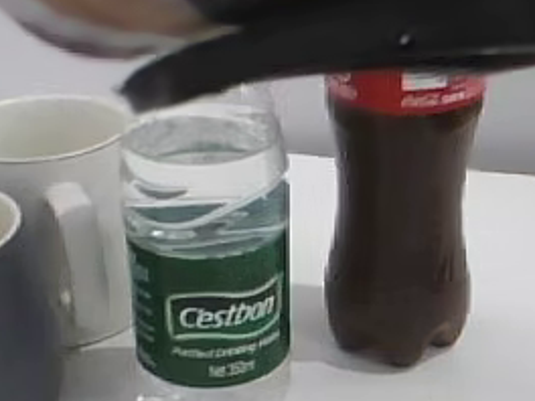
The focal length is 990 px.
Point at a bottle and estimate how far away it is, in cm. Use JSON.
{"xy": [404, 124], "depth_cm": 37.3}
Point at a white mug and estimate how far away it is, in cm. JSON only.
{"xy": [27, 140], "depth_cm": 44.6}
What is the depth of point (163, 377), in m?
0.37
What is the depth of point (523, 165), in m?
0.63
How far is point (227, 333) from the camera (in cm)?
35.4
